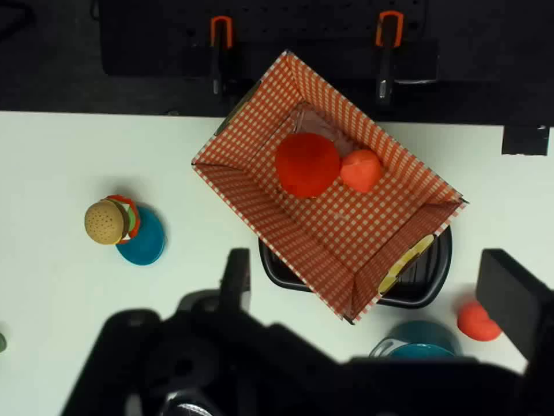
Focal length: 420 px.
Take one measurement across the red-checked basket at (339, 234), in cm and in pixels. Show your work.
True size ≈ 18.2 cm
Edges: (271, 249), (377, 125)
Size in pixels = √((377 − 271)² + (249 − 125)²) = 163 px
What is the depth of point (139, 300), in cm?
72.9
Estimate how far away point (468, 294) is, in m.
0.573
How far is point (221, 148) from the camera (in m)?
0.537
